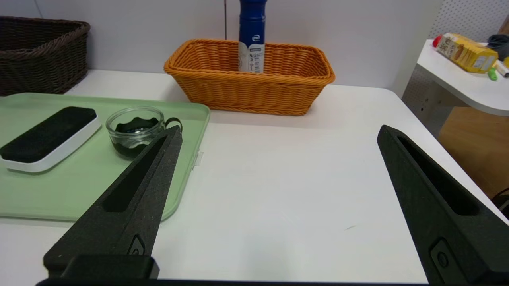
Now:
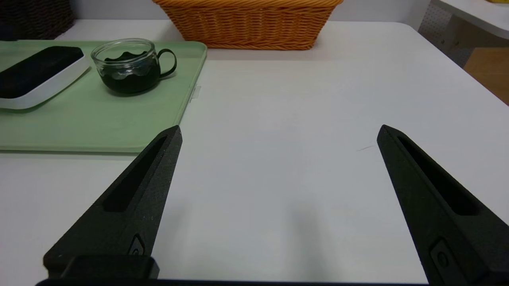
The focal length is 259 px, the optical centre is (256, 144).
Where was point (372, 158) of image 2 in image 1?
[356, 238]
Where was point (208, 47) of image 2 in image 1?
[211, 109]
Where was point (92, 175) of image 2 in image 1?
hidden
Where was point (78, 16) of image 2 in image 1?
[91, 67]
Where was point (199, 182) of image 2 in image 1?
[200, 259]
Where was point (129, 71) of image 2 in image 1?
[140, 141]
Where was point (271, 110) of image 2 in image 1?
[267, 181]
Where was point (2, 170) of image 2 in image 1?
[15, 239]
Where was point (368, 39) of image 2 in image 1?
[357, 105]
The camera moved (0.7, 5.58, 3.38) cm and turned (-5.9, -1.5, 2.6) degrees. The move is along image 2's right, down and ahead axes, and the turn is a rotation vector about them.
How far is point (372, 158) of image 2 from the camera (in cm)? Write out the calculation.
Same point in image 1: (356, 238)
Lens distortion: small
Without the rotation = (356, 238) rotated by (5.9, 1.5, -2.6) degrees = (364, 205)
Disparity in y = 205 − 158 = 47 px
Pixels from centre = 205 − 144 = 61 px
Depth = (focal length × move down − pixels from centre × move ahead) / disparity = (259 × 5.58 − 61 × 3.38) / 47 = (1445.22 − 206.18) / 47 = 1239.04 / 47 = 26.4 cm
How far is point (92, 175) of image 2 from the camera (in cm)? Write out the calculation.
Same point in image 1: hidden, so can't triangulate
Depth by eye ≈ 24.3 cm
